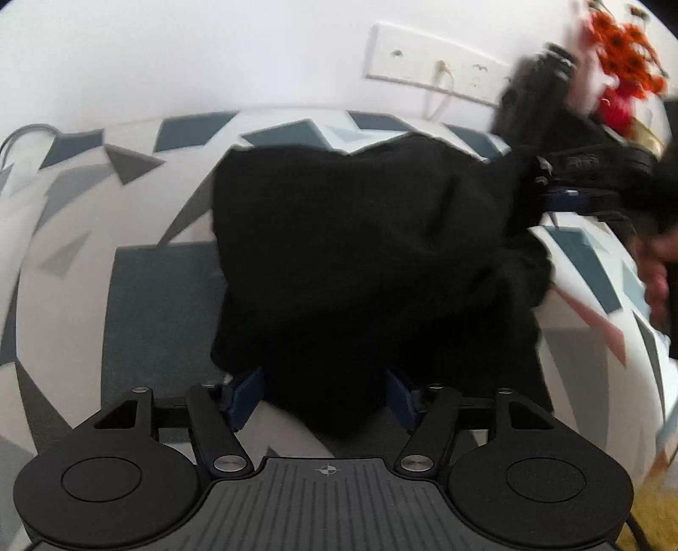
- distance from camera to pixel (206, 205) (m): 0.249
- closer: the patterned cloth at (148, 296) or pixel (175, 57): patterned cloth at (148, 296)
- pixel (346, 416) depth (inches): 5.9
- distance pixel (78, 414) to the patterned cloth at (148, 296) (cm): 9.1
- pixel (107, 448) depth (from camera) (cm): 5.5
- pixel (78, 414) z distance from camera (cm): 13.1
